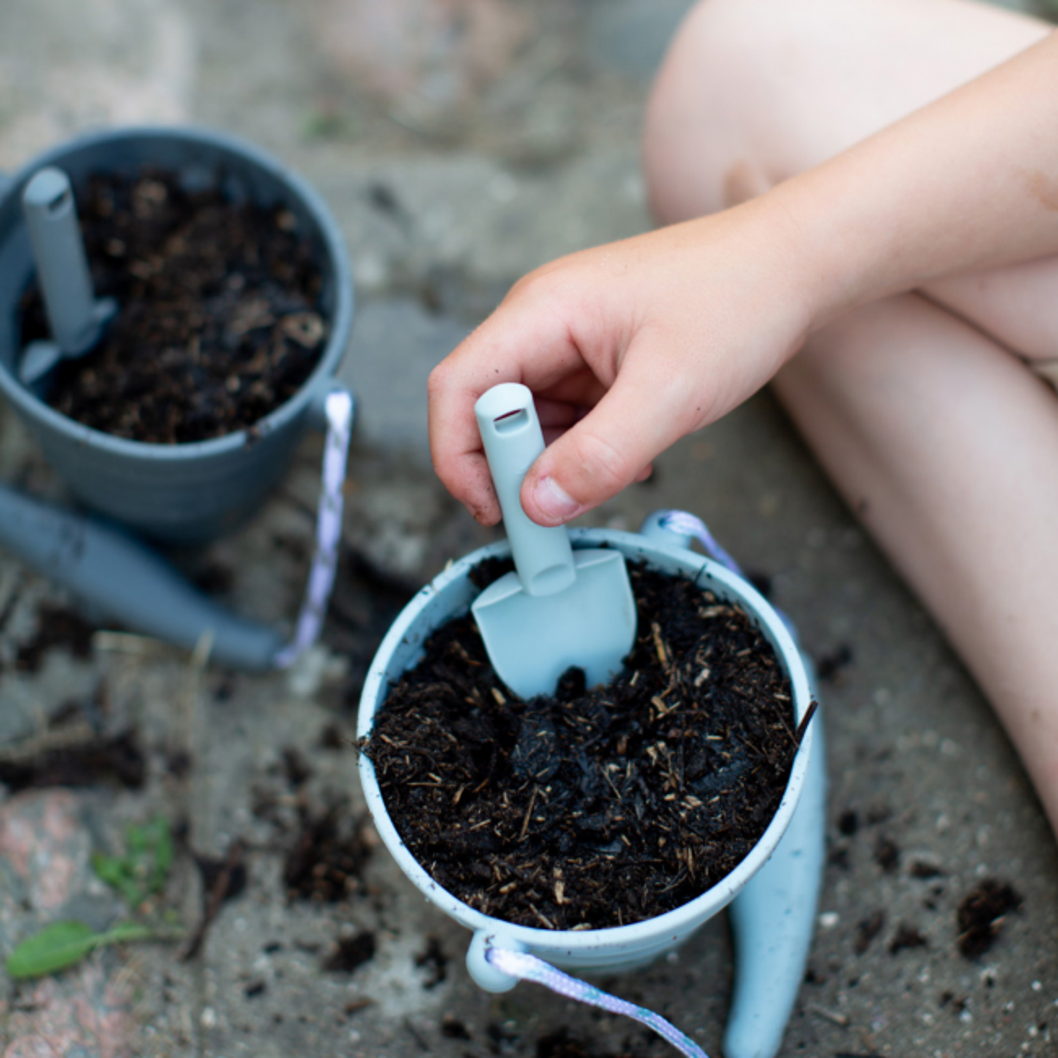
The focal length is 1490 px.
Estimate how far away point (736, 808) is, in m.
0.40
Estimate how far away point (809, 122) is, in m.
0.50
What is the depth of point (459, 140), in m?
0.72
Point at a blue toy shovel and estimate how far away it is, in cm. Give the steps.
Position in the image: (547, 572)
Edge pixels: (498, 386), (590, 686)
Span in pixels = sqrt((590 - 498)^2 + (686 - 386)^2) = 314 px
Real span: about 9.1 cm
Distance from the camera = focal length * real span / span in pixels = 1490 * 9.1 / 314 = 43.2 cm
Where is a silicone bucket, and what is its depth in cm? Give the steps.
Position in the image: (611, 939)
Edge pixels: (572, 969), (585, 529)
Span in pixels = sqrt((585 - 572)^2 + (969 - 529)^2) = 440 px
Real span: about 12.0 cm
Distance from the camera = focal length * real span / span in pixels = 1490 * 12.0 / 440 = 40.6 cm
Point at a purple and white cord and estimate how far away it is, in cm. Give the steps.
Position in the image: (323, 529)
Edge pixels: (287, 666), (345, 393)
Span in pixels = sqrt((345 - 287)^2 + (666 - 393)^2) = 279 px
Real span: about 9.3 cm
Distance from the camera = focal length * real span / span in pixels = 1490 * 9.3 / 279 = 49.7 cm
